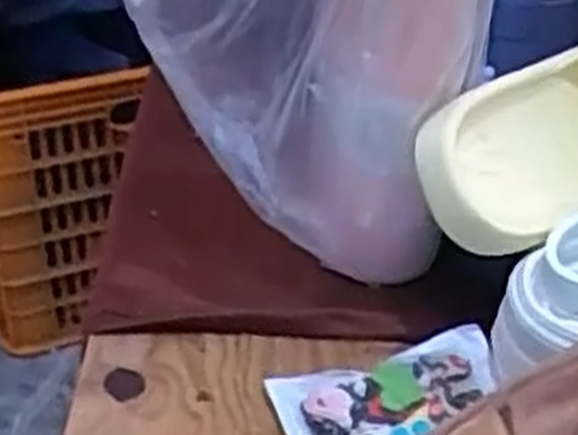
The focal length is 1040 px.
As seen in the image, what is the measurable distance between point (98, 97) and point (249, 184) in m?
0.675

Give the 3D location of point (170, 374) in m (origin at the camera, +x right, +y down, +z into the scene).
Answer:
(-0.060, 0.079, 0.530)

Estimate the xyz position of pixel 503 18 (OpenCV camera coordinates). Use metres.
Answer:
(0.119, -0.111, 0.572)

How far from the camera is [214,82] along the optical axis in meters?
0.542

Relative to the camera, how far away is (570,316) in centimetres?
47.7

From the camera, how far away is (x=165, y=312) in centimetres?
55.9

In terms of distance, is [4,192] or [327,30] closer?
[327,30]

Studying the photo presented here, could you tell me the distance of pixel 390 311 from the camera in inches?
22.23

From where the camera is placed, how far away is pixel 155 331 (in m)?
0.551

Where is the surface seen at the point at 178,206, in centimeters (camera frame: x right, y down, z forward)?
(-7.3, -0.7, 69.2)

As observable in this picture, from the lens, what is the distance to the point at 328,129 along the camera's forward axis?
509 mm

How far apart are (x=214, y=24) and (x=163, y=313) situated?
0.515 ft

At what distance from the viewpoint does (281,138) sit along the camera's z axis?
1.721 feet

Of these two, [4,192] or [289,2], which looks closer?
[289,2]

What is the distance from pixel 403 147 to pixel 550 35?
131 millimetres

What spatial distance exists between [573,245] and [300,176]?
0.140 m

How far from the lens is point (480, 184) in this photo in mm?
492

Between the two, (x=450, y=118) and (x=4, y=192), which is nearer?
(x=450, y=118)

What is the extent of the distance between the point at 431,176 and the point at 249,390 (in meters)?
0.142

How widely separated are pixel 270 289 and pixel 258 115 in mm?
96

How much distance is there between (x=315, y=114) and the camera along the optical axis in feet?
1.660
